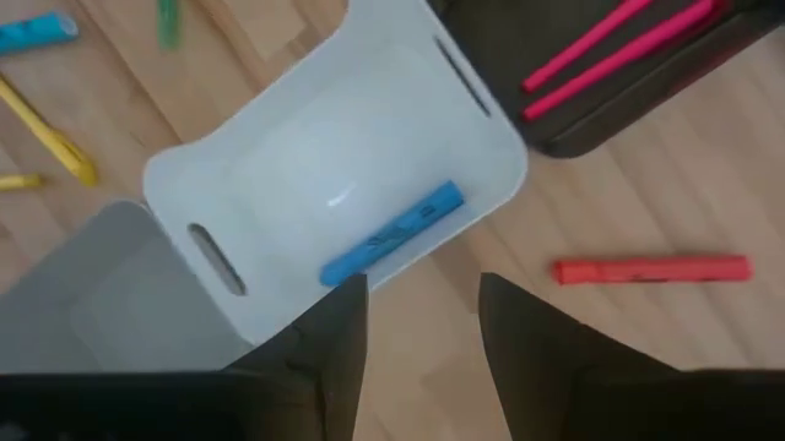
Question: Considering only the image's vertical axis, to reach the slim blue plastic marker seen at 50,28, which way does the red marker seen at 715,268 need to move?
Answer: up

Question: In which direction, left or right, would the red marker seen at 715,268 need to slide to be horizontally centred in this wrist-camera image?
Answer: left

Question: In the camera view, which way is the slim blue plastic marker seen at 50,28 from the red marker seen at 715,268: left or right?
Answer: left

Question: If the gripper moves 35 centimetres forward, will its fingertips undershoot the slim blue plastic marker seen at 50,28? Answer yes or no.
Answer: No.

